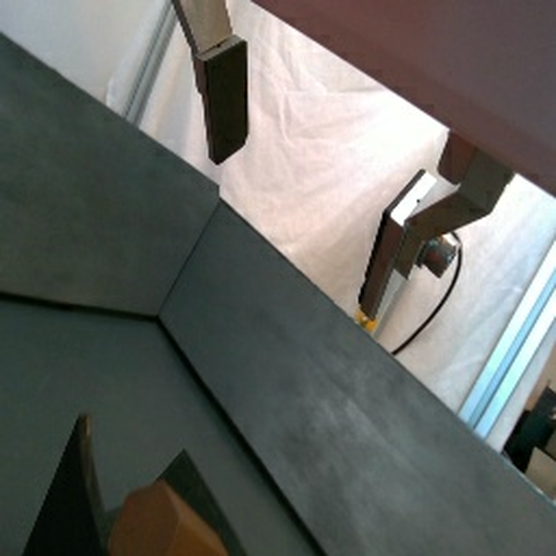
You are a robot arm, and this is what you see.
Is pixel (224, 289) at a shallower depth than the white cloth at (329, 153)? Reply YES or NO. YES
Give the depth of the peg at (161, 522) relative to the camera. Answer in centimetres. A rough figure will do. 15
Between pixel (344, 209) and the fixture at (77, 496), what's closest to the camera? fixture at (77, 496)
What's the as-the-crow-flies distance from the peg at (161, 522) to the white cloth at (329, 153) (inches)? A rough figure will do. 23
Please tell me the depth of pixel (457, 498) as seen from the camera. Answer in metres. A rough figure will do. 0.35
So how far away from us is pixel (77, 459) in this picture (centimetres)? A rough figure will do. 17
